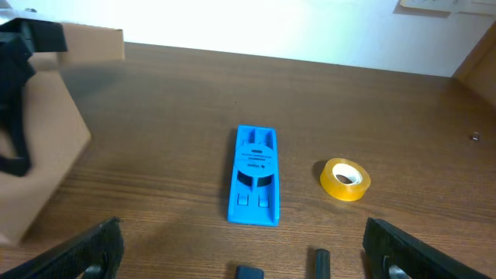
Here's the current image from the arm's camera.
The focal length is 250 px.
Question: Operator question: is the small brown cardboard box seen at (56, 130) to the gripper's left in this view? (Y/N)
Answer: Y.

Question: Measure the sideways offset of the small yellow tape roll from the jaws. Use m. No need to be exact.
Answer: 0.12 m right to line up with the small yellow tape roll.

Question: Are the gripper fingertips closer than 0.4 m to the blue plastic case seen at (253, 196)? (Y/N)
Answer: Y.

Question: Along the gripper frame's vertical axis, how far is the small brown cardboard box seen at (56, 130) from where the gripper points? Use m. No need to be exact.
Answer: The up/down move of the end effector in its own frame that lines it up with the small brown cardboard box seen at (56, 130) is 0.02 m down.

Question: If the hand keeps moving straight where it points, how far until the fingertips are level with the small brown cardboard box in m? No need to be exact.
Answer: That'd be 0.15 m.

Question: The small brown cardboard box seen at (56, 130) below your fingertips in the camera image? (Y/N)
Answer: N.

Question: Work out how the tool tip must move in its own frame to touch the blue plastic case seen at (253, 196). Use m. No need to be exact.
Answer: The TCP reaches the blue plastic case seen at (253, 196) after a tool-frame translation of 0.01 m right, 0.10 m down and 0.15 m forward.

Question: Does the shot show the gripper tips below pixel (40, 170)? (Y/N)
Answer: Y.

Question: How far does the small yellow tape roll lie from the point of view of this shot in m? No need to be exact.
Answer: That's 0.29 m.

